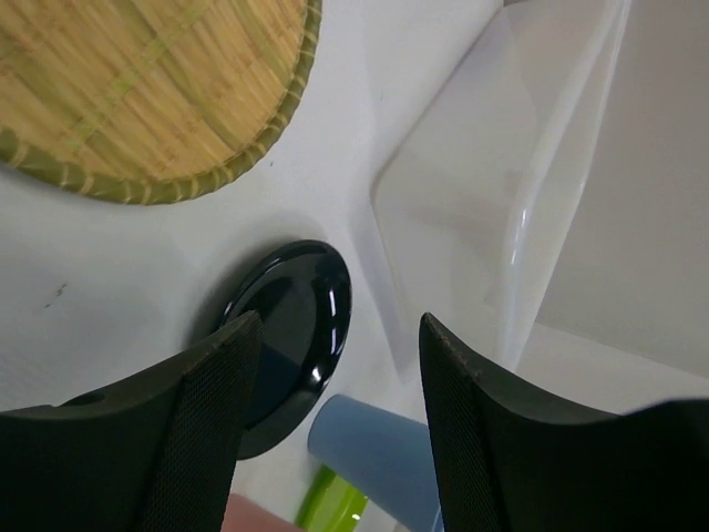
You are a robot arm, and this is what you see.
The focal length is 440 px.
Input: how much distance between gripper fingers and the blue cup
Use centimetres. Answer in a sentence.
Output: From the fingertips, the distance to the blue cup comes to 24.4 centimetres.
Input: how much distance between gripper fingers and the woven tan plate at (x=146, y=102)
Use centimetres. Answer in a sentence.
Output: The straight-line distance between the gripper tips and the woven tan plate is 11.0 centimetres.
